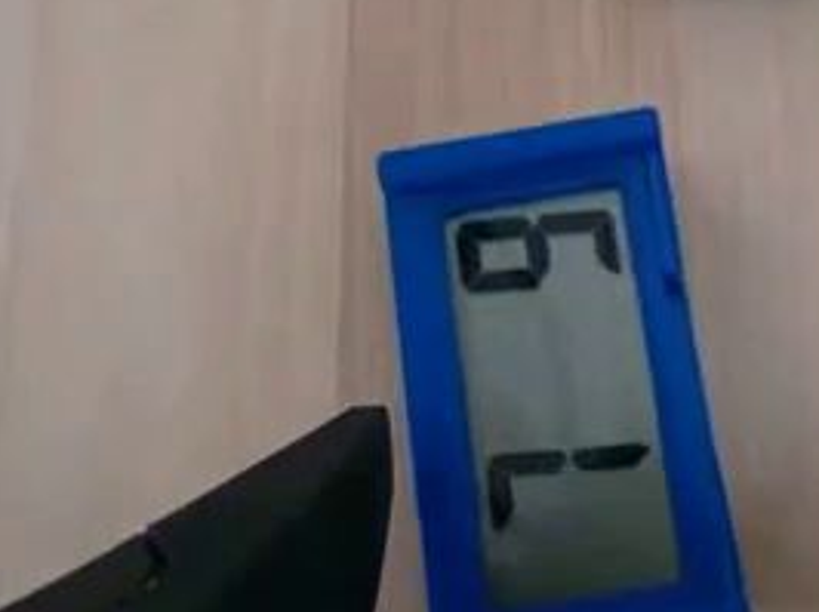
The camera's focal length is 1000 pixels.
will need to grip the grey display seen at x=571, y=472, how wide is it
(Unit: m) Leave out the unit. 0.021
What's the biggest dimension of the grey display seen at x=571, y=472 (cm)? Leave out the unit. 4.6
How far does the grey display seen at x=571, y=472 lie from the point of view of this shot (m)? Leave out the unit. 0.113
